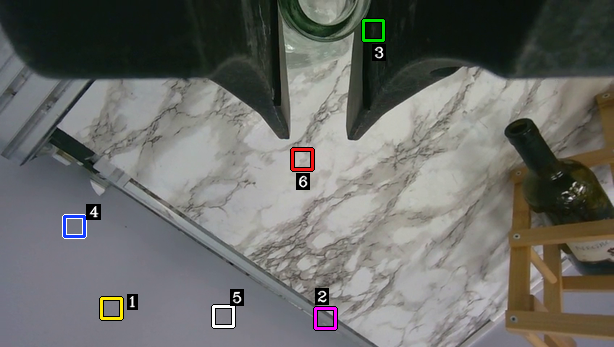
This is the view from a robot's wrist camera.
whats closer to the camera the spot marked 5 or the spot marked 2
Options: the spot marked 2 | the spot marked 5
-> the spot marked 5
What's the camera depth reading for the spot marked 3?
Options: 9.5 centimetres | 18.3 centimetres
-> 9.5 centimetres
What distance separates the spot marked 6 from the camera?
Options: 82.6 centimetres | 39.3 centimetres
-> 39.3 centimetres
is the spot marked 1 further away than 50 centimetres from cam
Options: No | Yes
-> No
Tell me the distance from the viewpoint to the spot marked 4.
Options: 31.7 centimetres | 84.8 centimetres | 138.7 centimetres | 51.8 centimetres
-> 31.7 centimetres
